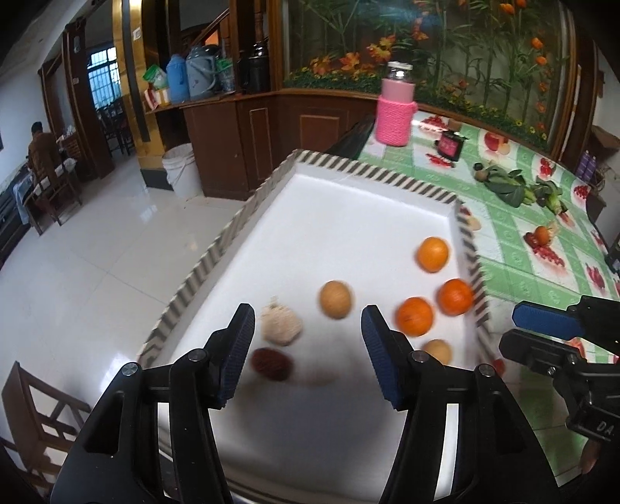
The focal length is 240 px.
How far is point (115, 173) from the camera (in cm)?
224.0
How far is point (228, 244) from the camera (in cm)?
19.0
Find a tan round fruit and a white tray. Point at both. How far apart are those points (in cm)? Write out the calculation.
Tan round fruit: pixel (334, 296), depth ≈ 16.5 cm
White tray: pixel (319, 436), depth ≈ 11.7 cm
Difference in the image plane ≈ 8.5 cm
Depth difference = 16.5 − 11.7 = 4.8 cm
Total distance = √(difference in the image plane² + depth difference²) = √(8.5² + 4.8²) = 9.8 cm
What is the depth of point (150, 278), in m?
1.128
